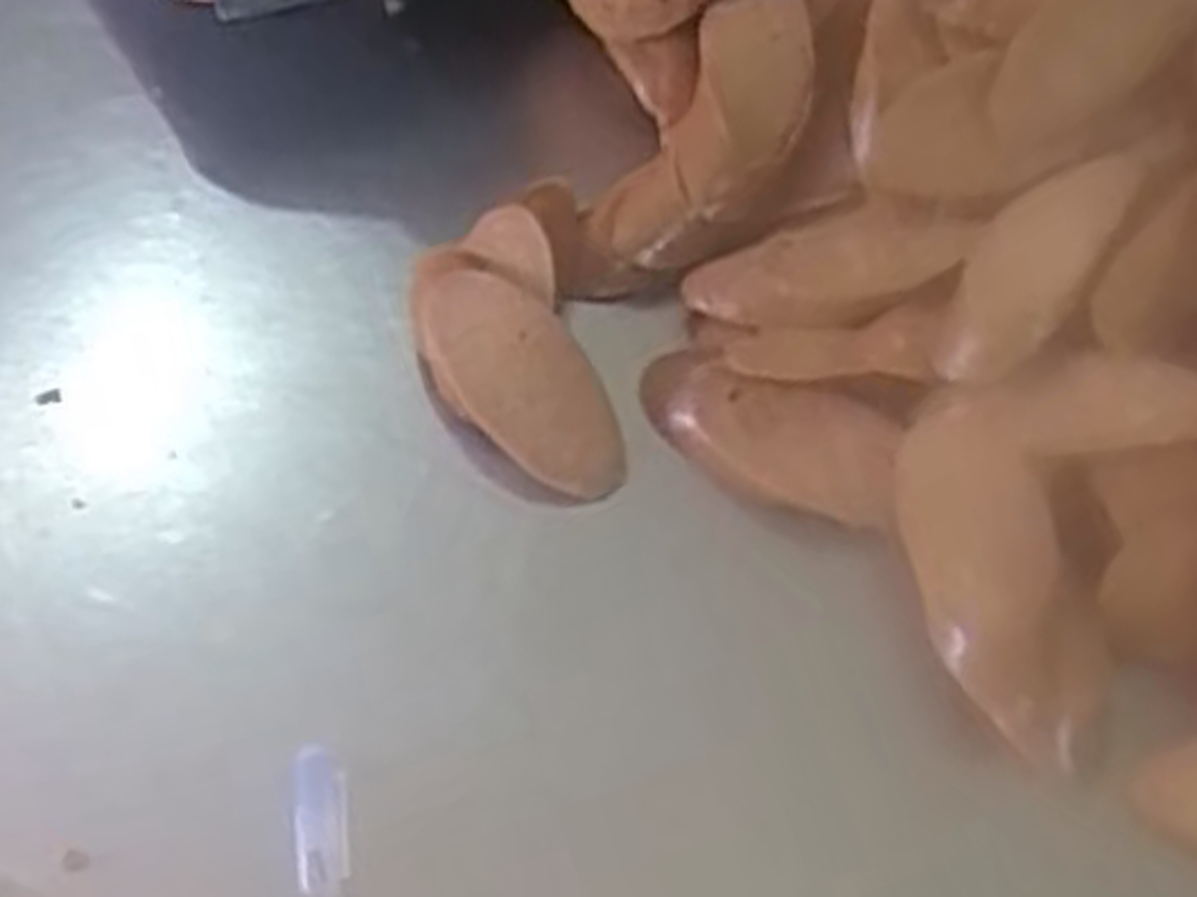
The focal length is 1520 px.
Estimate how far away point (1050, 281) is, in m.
0.47
